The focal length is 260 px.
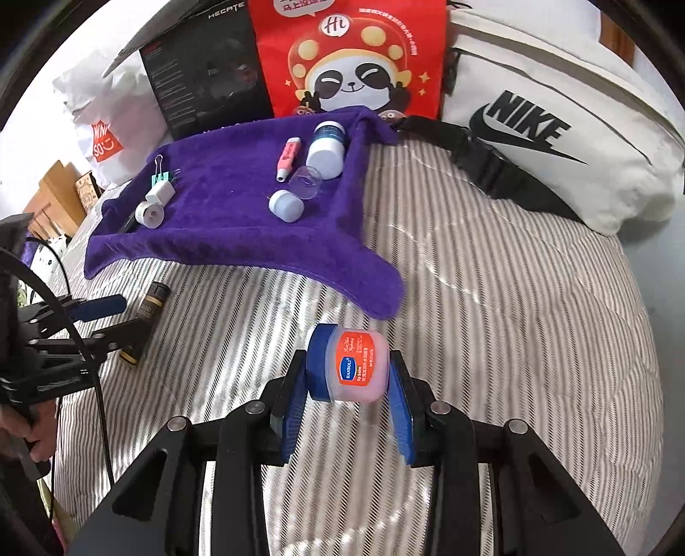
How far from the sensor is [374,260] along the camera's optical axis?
16.0 centimetres

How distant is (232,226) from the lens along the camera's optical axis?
22.2 centimetres

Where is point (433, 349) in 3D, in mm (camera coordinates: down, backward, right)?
(37, -155, 53)

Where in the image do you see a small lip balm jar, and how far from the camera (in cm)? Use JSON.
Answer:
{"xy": [353, 368], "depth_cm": 10.4}

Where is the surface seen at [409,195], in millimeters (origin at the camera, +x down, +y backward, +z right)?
(-89, -231, 57)

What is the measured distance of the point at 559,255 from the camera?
183 mm

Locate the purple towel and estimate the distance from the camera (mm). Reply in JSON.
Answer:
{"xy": [240, 240], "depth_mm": 172}

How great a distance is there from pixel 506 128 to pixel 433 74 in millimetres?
111

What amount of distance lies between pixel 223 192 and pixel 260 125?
0.115m

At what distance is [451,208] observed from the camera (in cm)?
21.8

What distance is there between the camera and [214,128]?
1.079ft

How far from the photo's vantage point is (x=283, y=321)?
0.173 m

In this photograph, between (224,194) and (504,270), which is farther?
(224,194)

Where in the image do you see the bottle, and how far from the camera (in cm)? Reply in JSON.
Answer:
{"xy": [150, 304], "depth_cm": 18.0}

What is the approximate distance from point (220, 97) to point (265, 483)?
45.7 centimetres

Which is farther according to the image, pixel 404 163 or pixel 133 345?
pixel 404 163

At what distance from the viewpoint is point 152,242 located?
0.188 meters

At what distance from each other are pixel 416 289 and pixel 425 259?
2.9cm

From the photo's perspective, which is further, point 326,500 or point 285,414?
point 326,500

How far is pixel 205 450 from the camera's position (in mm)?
62
